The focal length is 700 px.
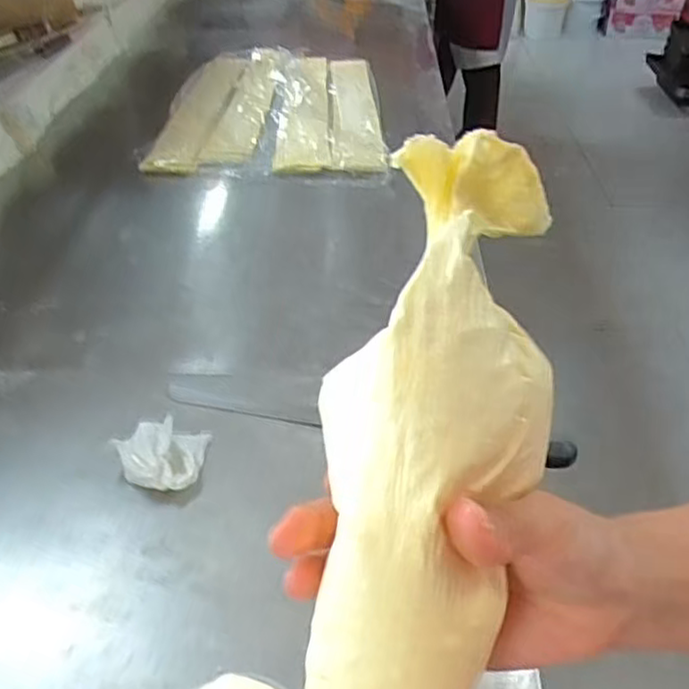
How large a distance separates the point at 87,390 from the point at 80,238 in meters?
0.398

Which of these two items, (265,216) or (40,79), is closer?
(265,216)

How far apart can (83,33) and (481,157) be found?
1.601 metres

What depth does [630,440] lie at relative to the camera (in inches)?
82.35

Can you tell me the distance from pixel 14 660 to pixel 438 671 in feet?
1.404

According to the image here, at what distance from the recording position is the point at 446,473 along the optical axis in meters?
0.217

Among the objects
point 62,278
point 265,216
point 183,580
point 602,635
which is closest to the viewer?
point 602,635

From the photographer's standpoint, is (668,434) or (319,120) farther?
(668,434)

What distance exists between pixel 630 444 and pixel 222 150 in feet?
4.938

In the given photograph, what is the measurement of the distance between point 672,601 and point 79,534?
493 mm

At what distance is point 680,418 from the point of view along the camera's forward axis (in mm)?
2090

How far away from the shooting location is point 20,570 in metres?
0.582

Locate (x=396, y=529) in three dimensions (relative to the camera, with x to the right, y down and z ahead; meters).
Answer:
(0.016, 0.057, 0.215)

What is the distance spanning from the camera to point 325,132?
1280 millimetres

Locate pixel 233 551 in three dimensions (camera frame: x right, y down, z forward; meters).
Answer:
(-0.095, 0.177, 0.597)

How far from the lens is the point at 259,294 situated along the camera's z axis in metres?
0.929

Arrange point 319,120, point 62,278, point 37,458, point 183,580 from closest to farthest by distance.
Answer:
point 183,580, point 37,458, point 62,278, point 319,120

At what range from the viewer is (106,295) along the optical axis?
2.958ft

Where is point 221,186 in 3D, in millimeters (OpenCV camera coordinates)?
(-205, -265, 1168)

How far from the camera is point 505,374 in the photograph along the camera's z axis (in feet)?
0.755

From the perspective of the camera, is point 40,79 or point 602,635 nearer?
point 602,635

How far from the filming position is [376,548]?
218mm

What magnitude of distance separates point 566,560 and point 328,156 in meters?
1.065
